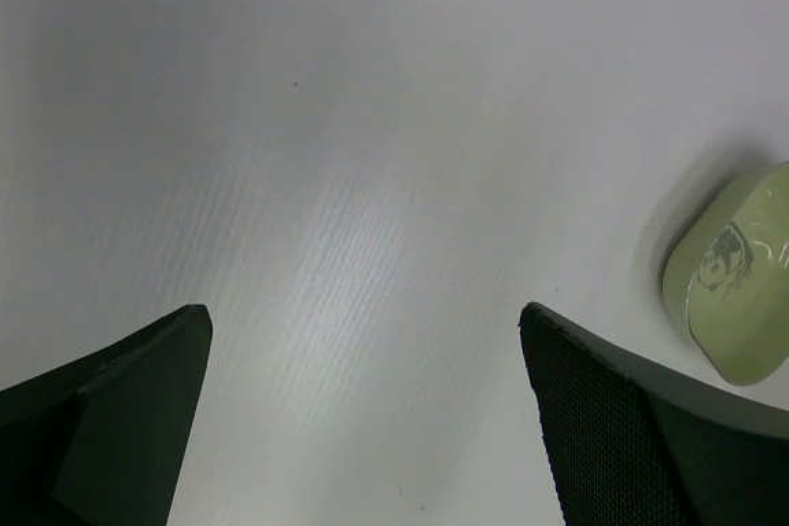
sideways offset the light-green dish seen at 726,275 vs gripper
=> 0.274 meters right
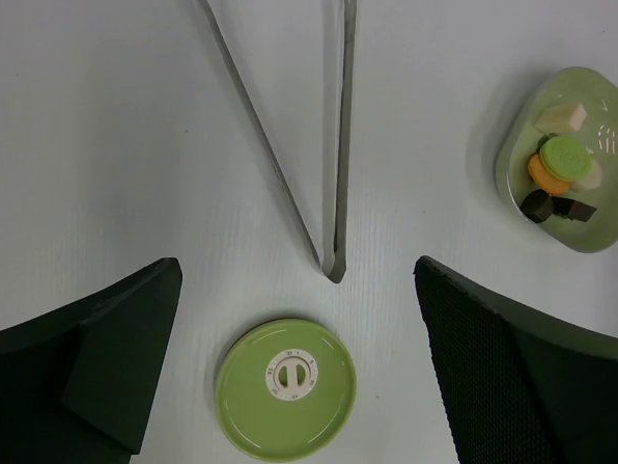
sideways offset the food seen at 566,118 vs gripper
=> 0.234 meters right
